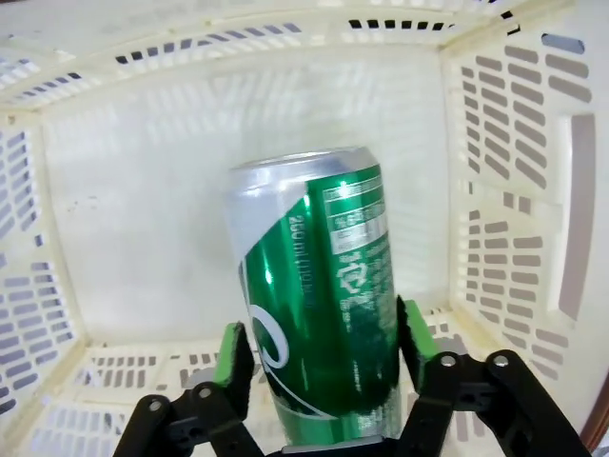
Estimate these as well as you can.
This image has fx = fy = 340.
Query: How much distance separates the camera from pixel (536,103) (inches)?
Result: 6.0 inches
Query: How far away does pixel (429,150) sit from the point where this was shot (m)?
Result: 0.265 metres
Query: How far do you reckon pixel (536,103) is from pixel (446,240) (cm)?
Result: 15.6 centimetres
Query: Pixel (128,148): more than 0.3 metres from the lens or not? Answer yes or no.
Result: No
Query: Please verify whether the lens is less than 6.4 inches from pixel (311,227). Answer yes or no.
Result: Yes
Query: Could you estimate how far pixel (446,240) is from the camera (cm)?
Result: 28.8 centimetres
